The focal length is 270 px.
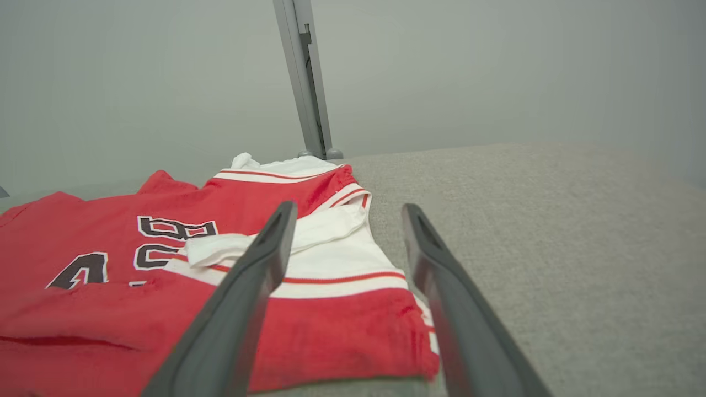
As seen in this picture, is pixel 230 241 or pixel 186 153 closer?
pixel 230 241

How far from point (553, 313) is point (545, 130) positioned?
0.59 metres

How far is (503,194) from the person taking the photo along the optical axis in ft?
0.81

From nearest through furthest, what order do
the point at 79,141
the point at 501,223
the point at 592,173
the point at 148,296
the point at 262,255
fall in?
the point at 262,255 → the point at 148,296 → the point at 501,223 → the point at 592,173 → the point at 79,141

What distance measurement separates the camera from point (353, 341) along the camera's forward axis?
132 millimetres

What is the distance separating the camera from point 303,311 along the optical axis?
0.491 ft

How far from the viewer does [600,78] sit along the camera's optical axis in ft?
1.73

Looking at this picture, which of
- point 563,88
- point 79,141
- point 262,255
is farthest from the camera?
point 79,141

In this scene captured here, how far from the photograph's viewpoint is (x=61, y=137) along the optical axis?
0.66 m

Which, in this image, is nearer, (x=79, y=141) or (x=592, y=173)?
(x=592, y=173)

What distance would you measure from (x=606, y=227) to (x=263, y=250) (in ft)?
0.83

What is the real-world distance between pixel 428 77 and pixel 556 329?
1.707 ft

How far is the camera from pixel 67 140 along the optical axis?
2.163ft

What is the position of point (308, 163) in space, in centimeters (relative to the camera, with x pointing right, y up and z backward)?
(-5.7, 4.3, -35.8)

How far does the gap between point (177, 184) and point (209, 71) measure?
392mm

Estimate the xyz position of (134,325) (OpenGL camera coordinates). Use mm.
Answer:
(-117, -70, -141)

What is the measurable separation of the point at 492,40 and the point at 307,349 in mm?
604

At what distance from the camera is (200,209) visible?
259mm

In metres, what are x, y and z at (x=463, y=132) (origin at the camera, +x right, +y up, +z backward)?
(0.253, 0.145, -0.615)

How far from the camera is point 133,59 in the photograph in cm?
54.9

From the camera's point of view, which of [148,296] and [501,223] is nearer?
[148,296]

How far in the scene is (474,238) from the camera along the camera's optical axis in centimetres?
20.4

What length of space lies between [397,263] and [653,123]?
2.514 feet
